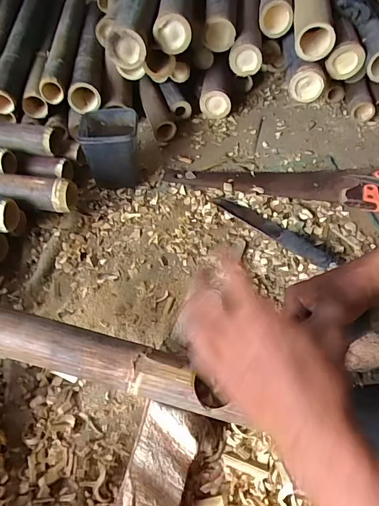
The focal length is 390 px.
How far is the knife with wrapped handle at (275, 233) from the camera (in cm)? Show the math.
Opposite edges: (213, 199), (337, 265)
Physical size ≈ 26.0 cm
Size in pixels = sqrt((337 - 213)^2 + (265 - 199)^2) = 140 px
Depth = focal length * physical size / size in pixels = 390 * 26.0 / 140 = 72.4 cm
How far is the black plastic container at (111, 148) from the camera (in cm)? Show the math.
Opposite edges: (111, 107), (111, 188)
Physical size ≈ 16.5 cm
Size in pixels = 188 - 107 = 81 px
Depth = focal length * physical size / size in pixels = 390 * 16.5 / 81 = 79.4 cm
